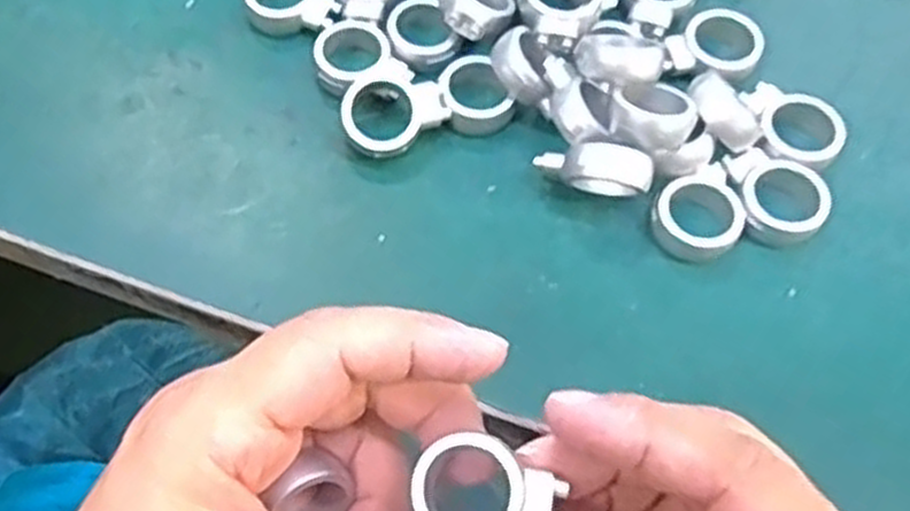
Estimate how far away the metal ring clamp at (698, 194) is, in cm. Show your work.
Opposite edges: (657, 243), (735, 192)
Actual size ~ 2.8 cm
Size in pixels = sqrt((735 - 657)**2 + (243 - 192)**2) = 93 px
Focal length ~ 920 px
Depth = focal length * actual size / size in pixels = 920 * 2.8 / 93 = 27.7 cm
